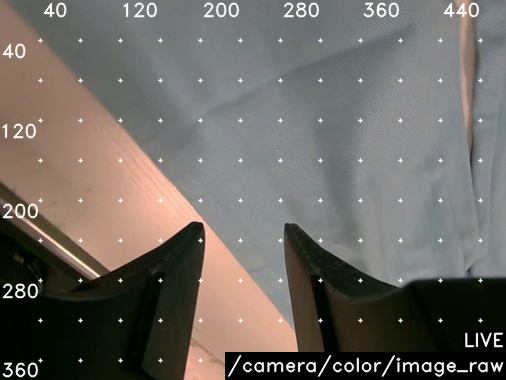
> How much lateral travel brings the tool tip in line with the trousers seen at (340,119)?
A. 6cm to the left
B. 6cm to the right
B.
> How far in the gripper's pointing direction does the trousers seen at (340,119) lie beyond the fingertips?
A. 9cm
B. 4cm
A.
